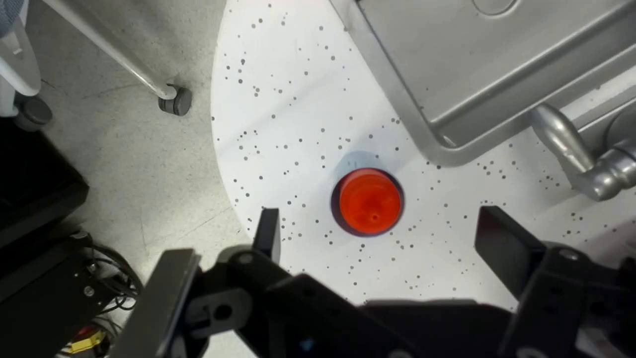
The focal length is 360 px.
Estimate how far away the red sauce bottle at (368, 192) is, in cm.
20.6
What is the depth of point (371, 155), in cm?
28.1
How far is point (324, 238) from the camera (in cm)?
30.3
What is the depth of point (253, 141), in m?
0.29
